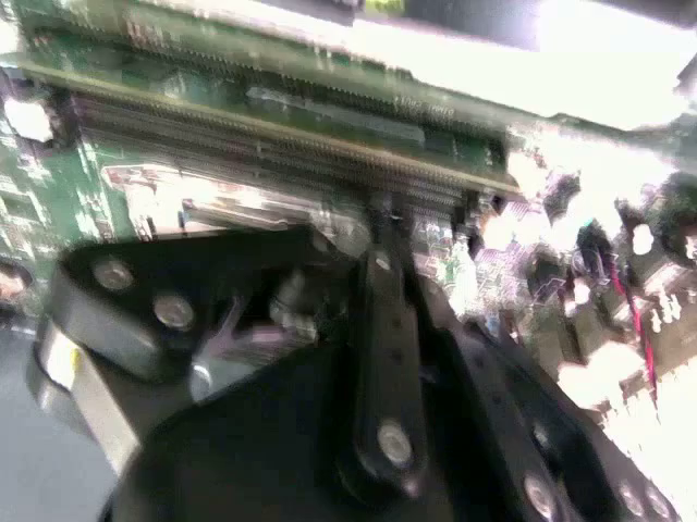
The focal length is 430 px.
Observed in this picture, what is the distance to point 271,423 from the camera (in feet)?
0.214

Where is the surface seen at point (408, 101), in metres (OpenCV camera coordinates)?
(0.018, -0.046, 0.126)

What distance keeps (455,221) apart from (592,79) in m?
0.099

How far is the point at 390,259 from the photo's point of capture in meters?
0.123

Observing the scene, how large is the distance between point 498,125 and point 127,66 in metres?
0.104

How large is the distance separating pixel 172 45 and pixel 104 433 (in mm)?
105

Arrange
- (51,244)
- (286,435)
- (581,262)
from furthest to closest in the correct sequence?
1. (51,244)
2. (581,262)
3. (286,435)

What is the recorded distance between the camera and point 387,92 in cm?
12.5

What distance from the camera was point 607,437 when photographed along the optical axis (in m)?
0.090

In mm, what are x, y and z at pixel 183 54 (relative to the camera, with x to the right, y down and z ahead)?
(-47, -59, 124)

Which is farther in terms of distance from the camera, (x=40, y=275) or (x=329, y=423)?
(x=40, y=275)

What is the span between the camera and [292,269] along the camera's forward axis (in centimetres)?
10.3

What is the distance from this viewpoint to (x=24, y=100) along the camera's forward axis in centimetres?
12.2

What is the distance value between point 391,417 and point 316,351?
0.074ft

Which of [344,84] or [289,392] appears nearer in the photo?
[289,392]

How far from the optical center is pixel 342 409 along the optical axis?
0.071 meters

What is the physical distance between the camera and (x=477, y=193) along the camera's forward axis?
13.8 cm

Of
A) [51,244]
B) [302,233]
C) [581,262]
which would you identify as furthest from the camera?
[51,244]

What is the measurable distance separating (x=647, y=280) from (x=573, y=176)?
0.156 feet

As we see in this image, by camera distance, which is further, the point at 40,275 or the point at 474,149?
the point at 40,275

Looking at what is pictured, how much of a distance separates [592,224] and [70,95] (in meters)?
0.176

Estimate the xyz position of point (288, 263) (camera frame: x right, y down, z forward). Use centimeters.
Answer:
(-1.4, 0.1, 10.1)

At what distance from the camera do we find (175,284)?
0.078 meters
